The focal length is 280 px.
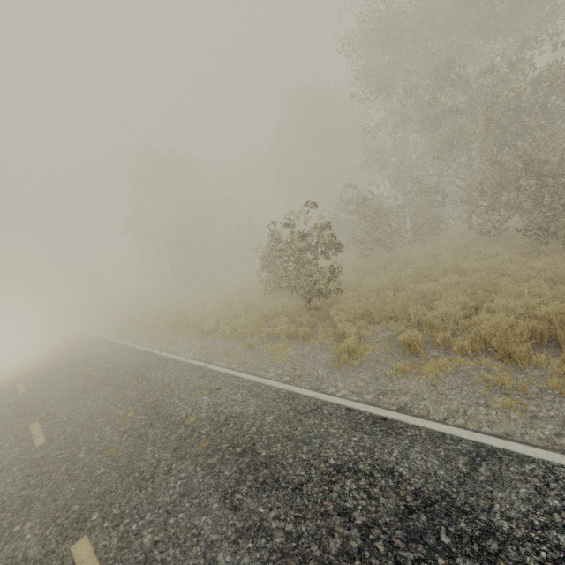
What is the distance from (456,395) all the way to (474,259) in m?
8.85

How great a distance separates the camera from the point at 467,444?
137 inches

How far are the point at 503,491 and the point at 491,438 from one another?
77cm

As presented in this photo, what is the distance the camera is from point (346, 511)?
2.99 m

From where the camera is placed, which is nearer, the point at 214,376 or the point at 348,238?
the point at 214,376

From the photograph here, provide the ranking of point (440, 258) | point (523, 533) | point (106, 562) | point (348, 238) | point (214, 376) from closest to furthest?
point (523, 533)
point (106, 562)
point (214, 376)
point (440, 258)
point (348, 238)

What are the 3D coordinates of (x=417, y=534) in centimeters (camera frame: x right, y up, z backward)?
(125, -235, -263)

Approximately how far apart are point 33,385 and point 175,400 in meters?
7.15

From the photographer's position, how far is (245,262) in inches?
1191

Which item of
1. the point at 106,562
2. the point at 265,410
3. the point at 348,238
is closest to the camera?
the point at 106,562

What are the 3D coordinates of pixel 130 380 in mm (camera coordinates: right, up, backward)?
(-4376, -2803, -8117)

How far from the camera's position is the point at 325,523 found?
9.59 feet

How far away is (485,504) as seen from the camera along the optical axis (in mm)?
2750

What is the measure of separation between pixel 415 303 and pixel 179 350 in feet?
27.2

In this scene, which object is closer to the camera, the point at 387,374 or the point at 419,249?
the point at 387,374

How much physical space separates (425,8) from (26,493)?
73.5ft

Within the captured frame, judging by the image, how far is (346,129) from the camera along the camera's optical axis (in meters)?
29.1

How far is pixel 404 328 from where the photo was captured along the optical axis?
6934 millimetres

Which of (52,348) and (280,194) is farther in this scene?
(280,194)

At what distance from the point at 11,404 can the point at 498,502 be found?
11.8 m

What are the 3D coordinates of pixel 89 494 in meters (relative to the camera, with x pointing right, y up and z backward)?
(-2.81, -3.09, -4.11)

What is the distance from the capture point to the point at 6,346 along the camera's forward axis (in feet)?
65.1

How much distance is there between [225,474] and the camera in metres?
3.86
